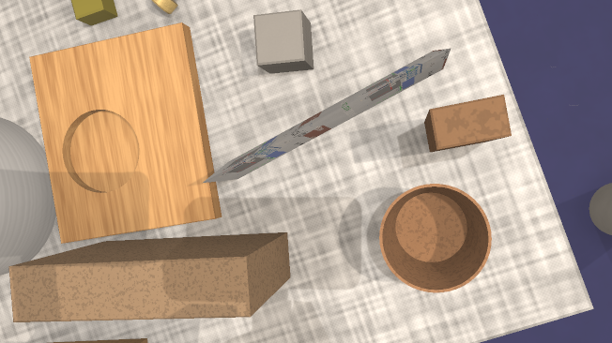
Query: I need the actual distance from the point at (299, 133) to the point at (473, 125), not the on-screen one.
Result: ~8 centimeters
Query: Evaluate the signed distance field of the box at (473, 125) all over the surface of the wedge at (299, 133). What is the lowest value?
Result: ~2 centimeters
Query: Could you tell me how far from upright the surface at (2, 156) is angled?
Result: ~0 degrees
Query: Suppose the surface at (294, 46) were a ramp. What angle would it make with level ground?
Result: ~0 degrees
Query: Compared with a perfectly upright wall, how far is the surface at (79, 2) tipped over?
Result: ~90 degrees
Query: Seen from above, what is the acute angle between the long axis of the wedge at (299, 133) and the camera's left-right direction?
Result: ~28 degrees
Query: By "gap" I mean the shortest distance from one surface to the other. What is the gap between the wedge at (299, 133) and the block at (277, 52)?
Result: ~2 centimeters
